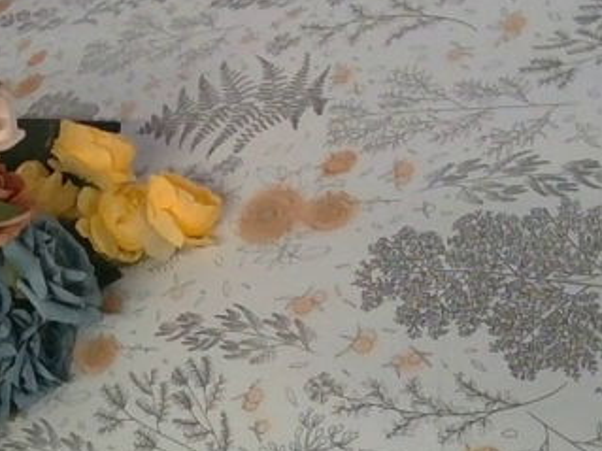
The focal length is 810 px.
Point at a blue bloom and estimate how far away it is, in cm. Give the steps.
Position in the image: (48, 259)
Edge pixels: (30, 226), (79, 324)
Apparent size = sqrt((79 - 30)^2 + (324 - 226)^2) = 110 px
Physical size: about 6.6 cm
Distance = focal length * physical size / apparent size = 810 * 6.6 / 110 = 48.6 cm
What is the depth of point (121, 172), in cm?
53.3
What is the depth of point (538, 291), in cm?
41.2
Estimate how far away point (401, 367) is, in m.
0.42
